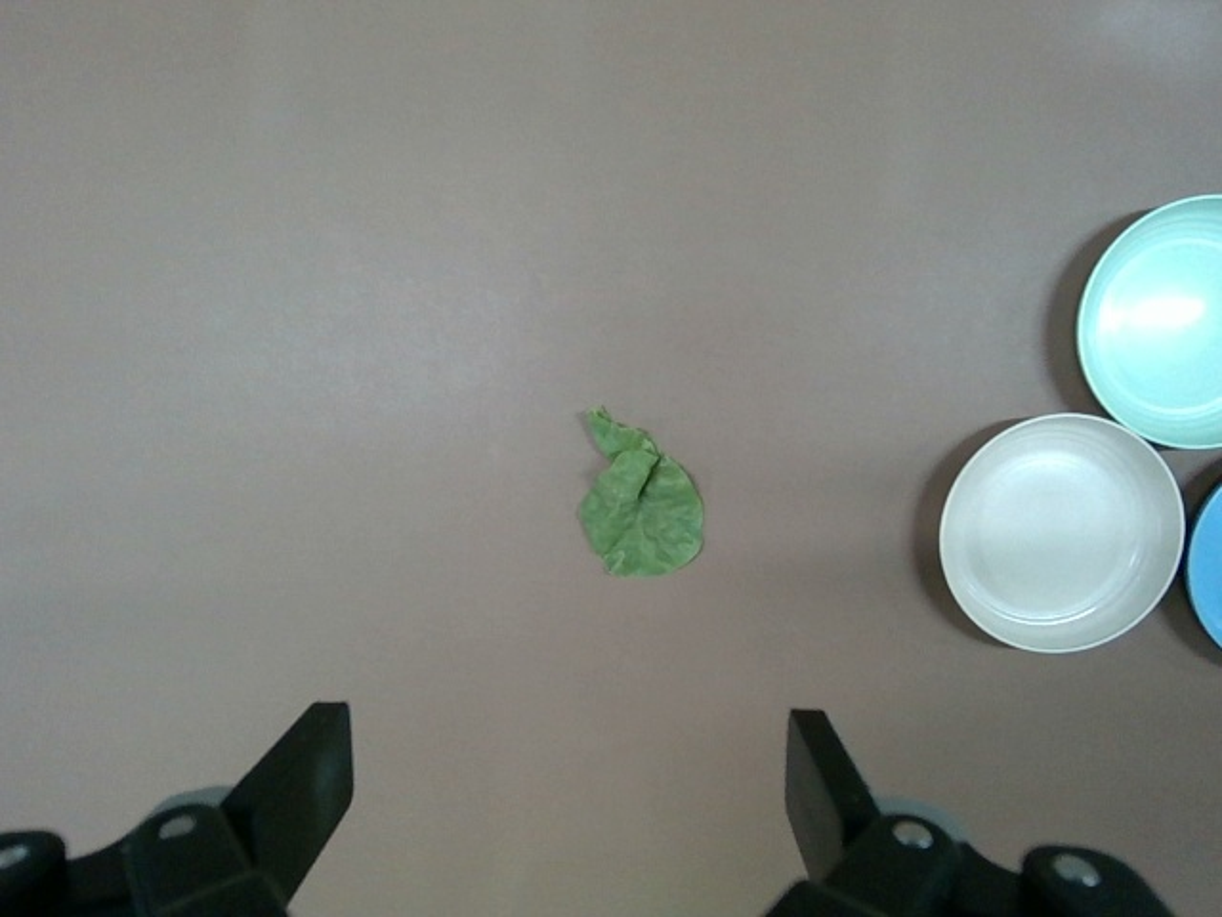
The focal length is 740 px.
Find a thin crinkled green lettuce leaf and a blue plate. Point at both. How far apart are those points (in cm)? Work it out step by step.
Thin crinkled green lettuce leaf: pixel (642, 511), depth ≈ 62.4 cm
Blue plate: pixel (1152, 300), depth ≈ 59.3 cm
Gap across the image ≈ 44.6 cm
Depth gap = 62.4 − 59.3 = 3.1 cm
Total distance = √(gap across the image² + depth gap²) = √(44.6² + 3.1²) = 44.7 cm
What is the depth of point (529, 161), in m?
0.60
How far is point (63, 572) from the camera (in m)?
0.65
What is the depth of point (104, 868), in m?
0.10
